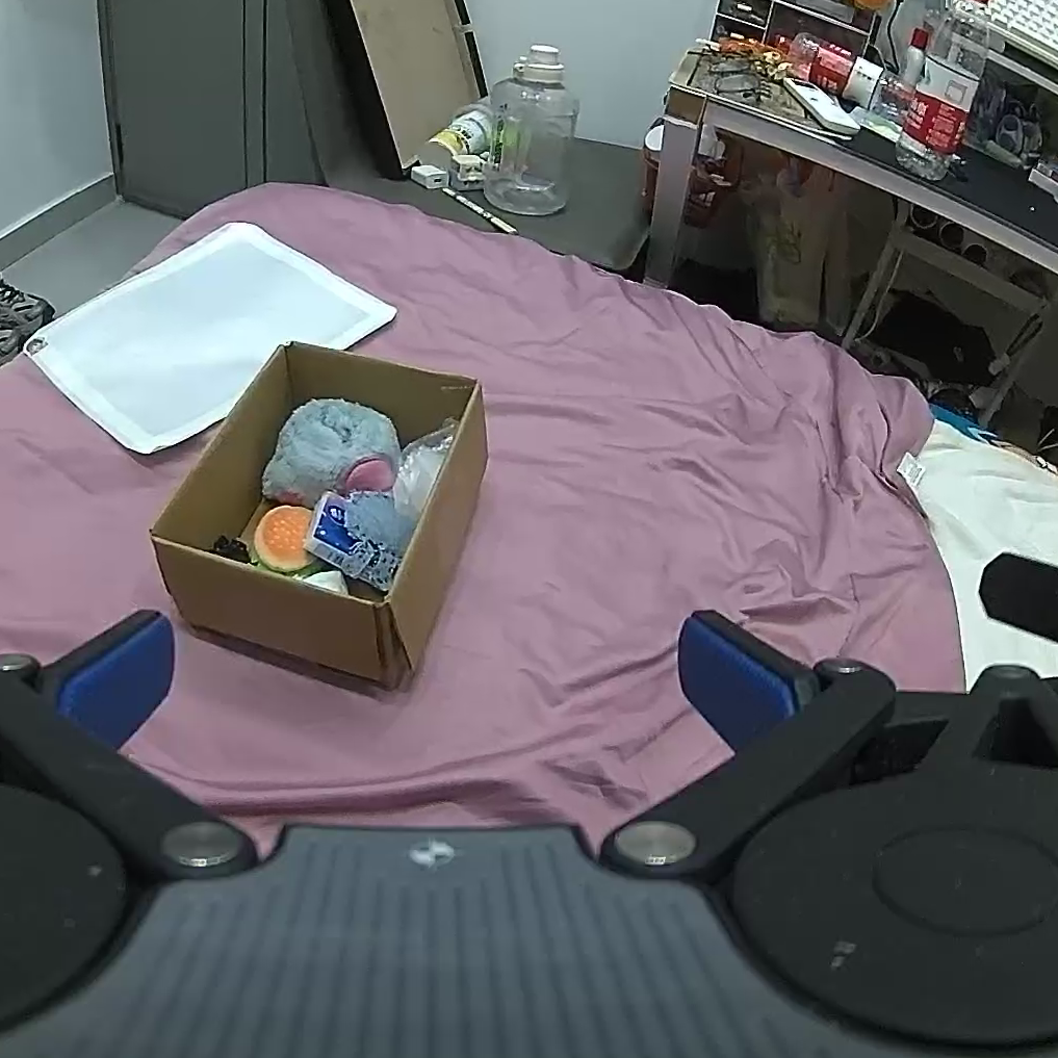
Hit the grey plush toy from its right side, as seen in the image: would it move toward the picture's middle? No.
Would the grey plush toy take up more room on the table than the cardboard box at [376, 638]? No.
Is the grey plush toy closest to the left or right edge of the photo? Left.
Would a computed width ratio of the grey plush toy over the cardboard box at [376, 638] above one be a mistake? Yes.
